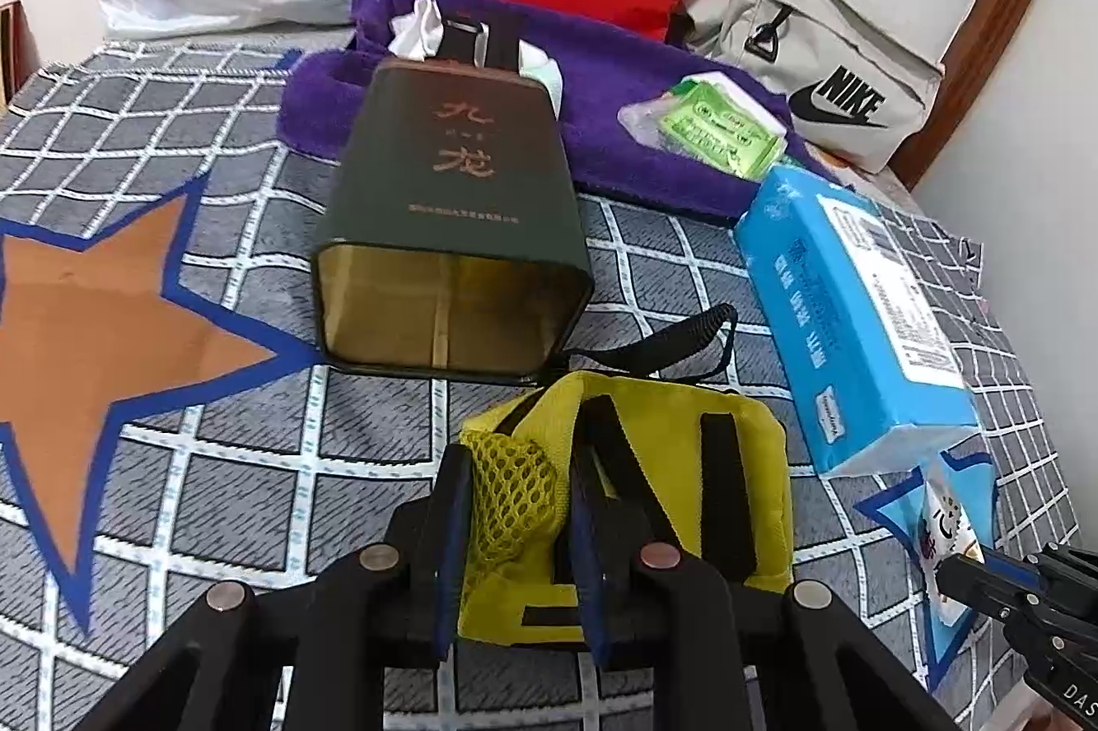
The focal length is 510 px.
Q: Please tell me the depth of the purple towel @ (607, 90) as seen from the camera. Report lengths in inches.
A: 13.8
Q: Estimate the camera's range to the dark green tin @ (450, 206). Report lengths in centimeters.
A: 13.8
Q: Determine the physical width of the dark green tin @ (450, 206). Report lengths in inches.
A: 2.9
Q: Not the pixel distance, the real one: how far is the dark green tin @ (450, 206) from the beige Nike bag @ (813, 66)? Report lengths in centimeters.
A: 43.9
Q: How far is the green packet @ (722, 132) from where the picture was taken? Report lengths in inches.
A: 11.2
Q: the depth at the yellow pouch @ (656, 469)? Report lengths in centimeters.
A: 13.7
